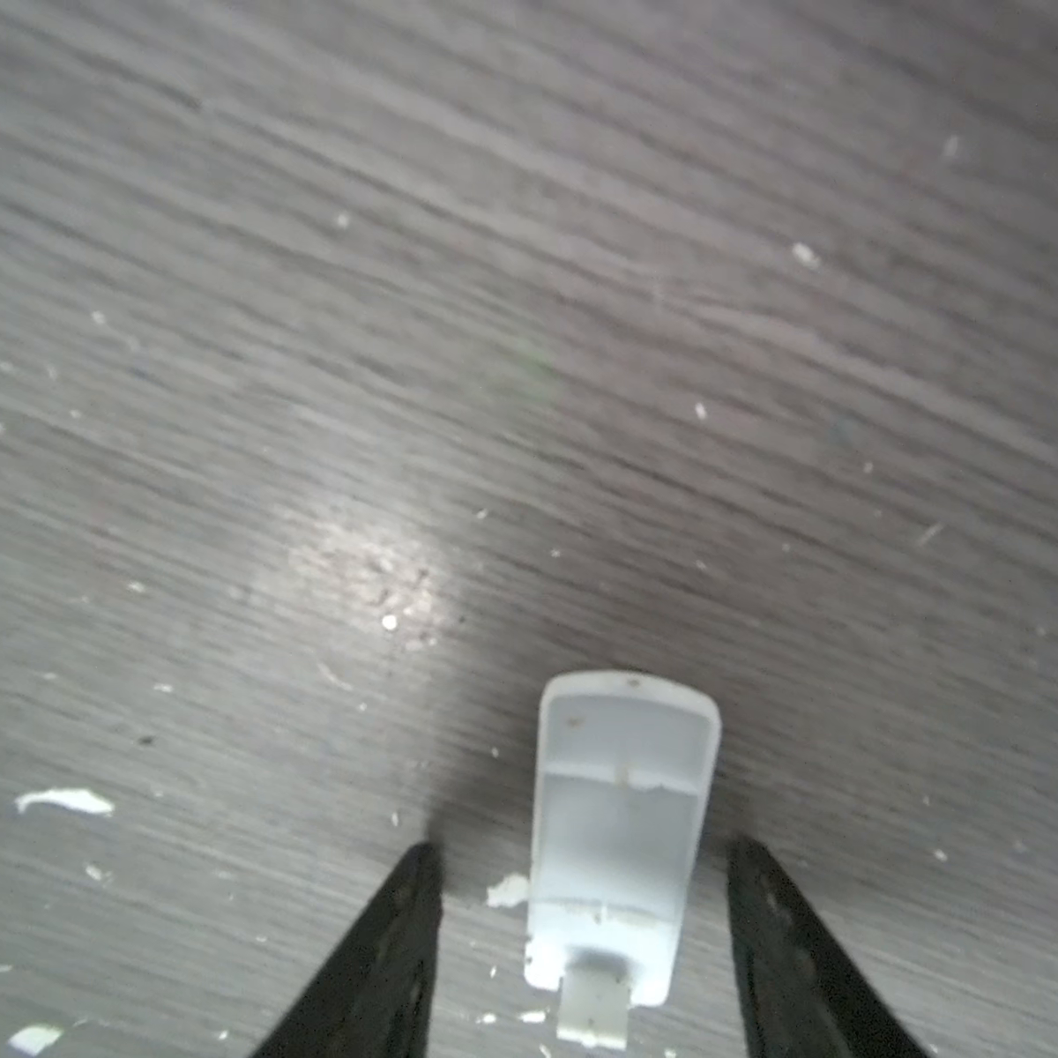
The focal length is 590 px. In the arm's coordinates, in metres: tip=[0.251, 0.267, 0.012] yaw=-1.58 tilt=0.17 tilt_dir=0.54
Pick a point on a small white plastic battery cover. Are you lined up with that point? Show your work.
Small white plastic battery cover: pixel (619, 825)
Where the gripper would land: (581, 874)
Offset right in the picture ≈ 0.006 m
Offset up in the picture ≈ 0.012 m
Picture right, in the arm's axes = (cos(yaw), sin(yaw)) = (cos(-1.58), sin(-1.58)) = (-0.009, -1.000)
Picture up, in the arm's axes = (-sin(yaw), cos(yaw)) = (1.000, -0.009)
Move = offset right × picture right + offset up × picture up = 0.006 × (-0.009, -1.000) + 0.012 × (1.000, -0.009) = (0.012, -0.006) m
Target = tip + move = (0.251, 0.267) + (0.012, -0.006) = (0.263, 0.261) m
Distance to move = √(0.012² + (-0.006)²) = 0.013 m
Lined up (within 0.02 m)? 0.013 < 0.02, so yes
